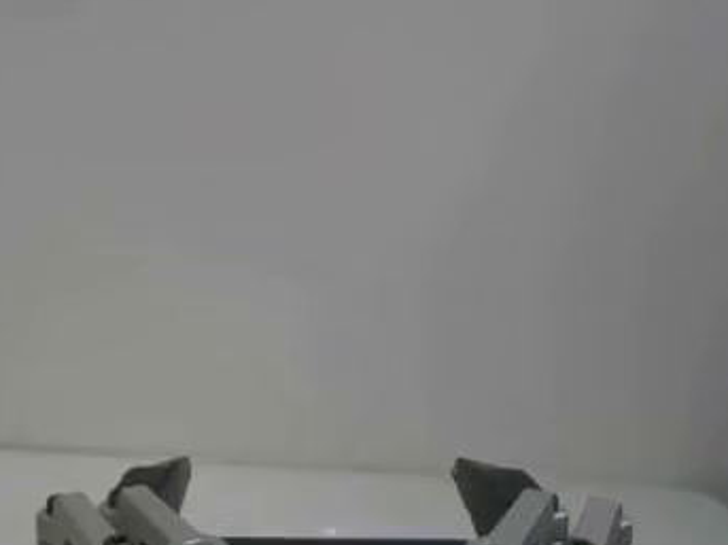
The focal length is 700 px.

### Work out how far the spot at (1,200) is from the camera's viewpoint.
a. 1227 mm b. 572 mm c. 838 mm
b

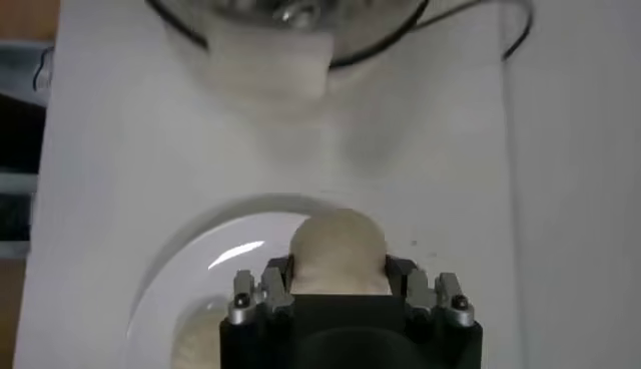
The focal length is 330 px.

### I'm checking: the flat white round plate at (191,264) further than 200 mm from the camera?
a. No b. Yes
b

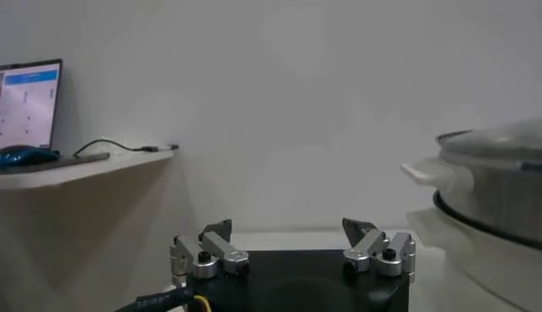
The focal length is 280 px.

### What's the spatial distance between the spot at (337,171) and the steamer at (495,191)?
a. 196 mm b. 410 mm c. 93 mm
b

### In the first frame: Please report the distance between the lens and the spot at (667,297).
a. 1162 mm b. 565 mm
b

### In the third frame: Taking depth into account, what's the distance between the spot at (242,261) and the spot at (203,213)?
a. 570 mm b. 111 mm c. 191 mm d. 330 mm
a

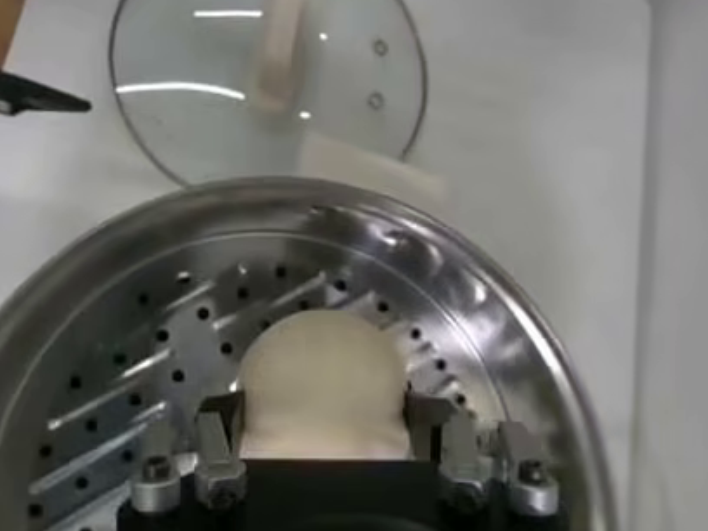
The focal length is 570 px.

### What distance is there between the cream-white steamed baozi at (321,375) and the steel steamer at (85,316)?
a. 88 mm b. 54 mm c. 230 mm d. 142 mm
d

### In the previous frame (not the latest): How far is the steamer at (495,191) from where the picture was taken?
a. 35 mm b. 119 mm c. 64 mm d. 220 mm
d

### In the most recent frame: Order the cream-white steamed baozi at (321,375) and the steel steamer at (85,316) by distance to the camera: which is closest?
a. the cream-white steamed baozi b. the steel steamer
a

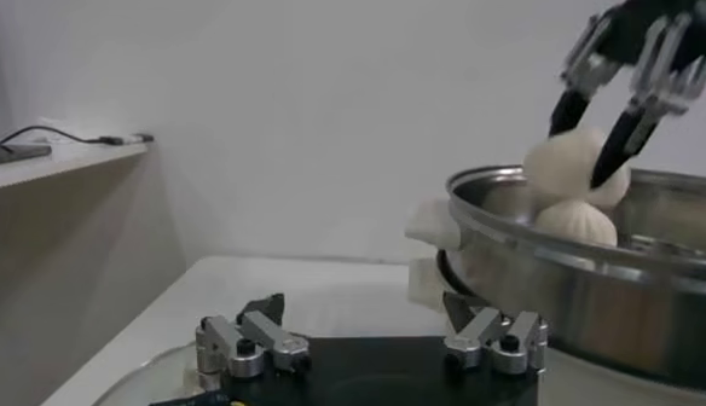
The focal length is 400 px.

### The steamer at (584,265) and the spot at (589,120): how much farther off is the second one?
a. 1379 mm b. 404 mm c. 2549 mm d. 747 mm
b

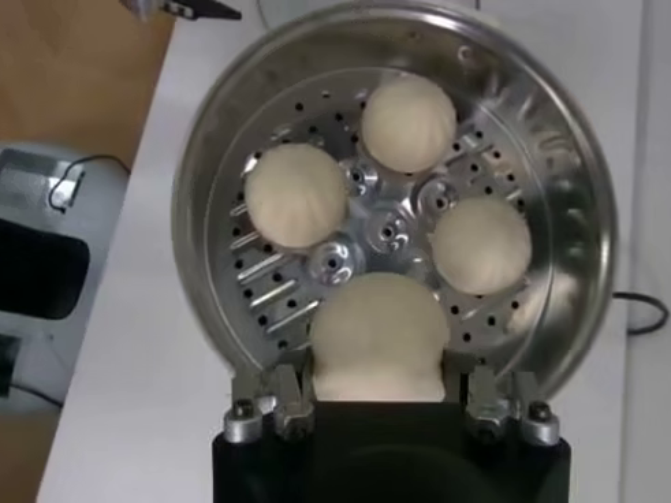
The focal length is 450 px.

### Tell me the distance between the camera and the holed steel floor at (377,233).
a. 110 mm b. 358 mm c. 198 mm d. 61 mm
b

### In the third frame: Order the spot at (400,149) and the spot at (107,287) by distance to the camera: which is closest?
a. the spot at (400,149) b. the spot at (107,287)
a

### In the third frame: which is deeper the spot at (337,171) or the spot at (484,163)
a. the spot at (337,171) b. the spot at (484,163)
a

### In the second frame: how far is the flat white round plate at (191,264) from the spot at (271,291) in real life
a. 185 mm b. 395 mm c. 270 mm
c

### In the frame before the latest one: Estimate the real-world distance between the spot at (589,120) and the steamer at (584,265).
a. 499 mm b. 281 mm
a

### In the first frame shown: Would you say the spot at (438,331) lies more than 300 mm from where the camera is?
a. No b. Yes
b

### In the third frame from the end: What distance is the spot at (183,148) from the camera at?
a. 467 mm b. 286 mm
a

